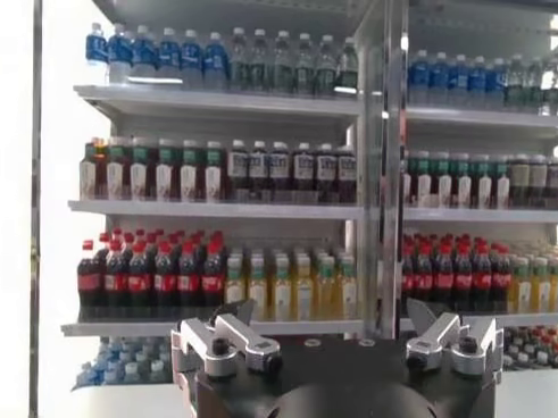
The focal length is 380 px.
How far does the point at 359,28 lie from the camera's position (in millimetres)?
1248

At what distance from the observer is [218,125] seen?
4.821 feet

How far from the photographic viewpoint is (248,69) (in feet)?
4.065

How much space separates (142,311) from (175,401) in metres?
0.637

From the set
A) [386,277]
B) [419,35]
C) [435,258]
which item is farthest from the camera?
[419,35]

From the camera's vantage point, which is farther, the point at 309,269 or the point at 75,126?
the point at 75,126

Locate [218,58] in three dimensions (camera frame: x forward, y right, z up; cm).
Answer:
(122.4, -19.0, 48.1)

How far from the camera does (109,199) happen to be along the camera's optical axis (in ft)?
3.876

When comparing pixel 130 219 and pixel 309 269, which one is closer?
pixel 309 269

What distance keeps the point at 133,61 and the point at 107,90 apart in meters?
0.125

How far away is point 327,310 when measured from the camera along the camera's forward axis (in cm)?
118.9

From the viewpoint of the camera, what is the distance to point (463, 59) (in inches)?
50.53

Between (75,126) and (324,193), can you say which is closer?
(324,193)

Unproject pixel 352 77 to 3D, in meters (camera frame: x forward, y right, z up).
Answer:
(1.259, 0.252, 0.444)

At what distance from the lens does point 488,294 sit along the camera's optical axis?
1219 mm

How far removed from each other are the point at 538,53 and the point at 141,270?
1786 mm

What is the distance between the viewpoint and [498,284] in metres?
1.219

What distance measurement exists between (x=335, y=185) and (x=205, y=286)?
0.526m

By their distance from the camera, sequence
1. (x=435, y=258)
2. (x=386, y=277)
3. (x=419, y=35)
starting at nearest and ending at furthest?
(x=386, y=277), (x=435, y=258), (x=419, y=35)

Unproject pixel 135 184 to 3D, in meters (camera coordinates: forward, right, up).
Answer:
(1.184, -0.434, 0.074)

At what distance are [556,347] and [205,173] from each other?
1.361 metres

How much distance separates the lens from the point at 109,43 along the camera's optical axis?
121.0 cm

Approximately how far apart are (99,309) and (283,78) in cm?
91.6
